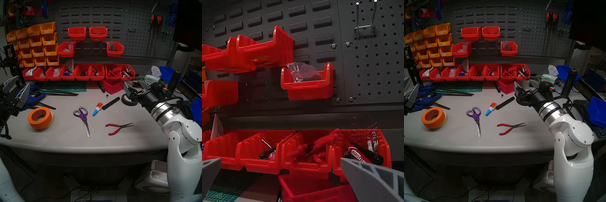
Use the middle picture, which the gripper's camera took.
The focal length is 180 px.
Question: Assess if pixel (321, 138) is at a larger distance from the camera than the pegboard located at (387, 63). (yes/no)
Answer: no

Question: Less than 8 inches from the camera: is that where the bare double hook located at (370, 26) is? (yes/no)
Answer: no

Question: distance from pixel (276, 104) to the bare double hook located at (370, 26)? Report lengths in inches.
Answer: 13.6 inches

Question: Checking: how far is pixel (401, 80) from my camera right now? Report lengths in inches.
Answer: 18.5 inches

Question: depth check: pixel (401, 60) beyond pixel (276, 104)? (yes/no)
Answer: no

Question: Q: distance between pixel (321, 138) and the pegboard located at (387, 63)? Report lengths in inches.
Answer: 10.6 inches

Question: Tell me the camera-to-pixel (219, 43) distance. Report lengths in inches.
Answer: 24.4 inches

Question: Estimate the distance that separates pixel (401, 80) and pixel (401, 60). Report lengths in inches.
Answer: 1.9 inches

